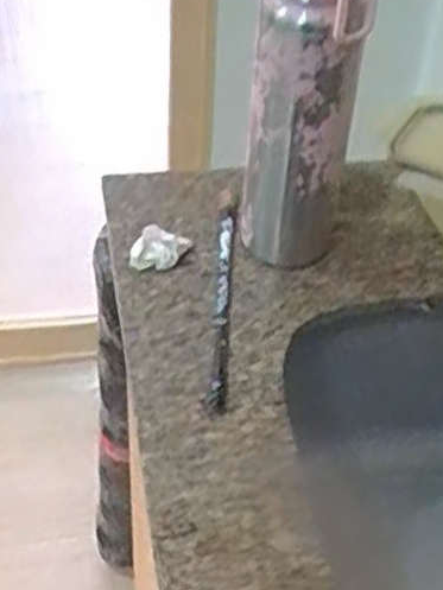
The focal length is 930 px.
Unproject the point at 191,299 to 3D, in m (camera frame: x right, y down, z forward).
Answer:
(-0.024, 0.004, 0.760)

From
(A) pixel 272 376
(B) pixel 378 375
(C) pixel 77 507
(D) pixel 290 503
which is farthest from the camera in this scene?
(C) pixel 77 507

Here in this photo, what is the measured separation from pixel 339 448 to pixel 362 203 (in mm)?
231

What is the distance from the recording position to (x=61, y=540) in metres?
1.582

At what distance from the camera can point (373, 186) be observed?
2.958 ft

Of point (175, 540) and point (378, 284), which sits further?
point (378, 284)

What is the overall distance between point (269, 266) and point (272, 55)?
0.177 meters

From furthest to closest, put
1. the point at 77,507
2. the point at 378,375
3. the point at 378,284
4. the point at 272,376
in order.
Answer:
the point at 77,507 > the point at 378,375 > the point at 378,284 > the point at 272,376

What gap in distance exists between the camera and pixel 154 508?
59.6cm

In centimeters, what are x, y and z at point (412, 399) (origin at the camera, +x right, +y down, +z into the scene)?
(18.6, 10.2, 90.0)

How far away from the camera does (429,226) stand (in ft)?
2.836

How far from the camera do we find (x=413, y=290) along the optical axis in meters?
0.791

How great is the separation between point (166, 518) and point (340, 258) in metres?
0.326

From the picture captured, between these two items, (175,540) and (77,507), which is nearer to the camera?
(175,540)

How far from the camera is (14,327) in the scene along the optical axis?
197.8cm

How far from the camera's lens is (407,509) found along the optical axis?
0.867m

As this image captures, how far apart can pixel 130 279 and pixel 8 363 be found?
1247 mm

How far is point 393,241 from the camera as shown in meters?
0.849

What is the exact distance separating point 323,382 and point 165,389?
222 millimetres

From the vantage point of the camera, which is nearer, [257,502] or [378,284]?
[257,502]

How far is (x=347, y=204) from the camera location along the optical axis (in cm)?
87.6

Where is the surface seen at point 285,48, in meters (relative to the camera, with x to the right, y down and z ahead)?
(0.046, -0.178, 0.706)

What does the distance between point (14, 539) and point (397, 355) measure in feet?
3.298
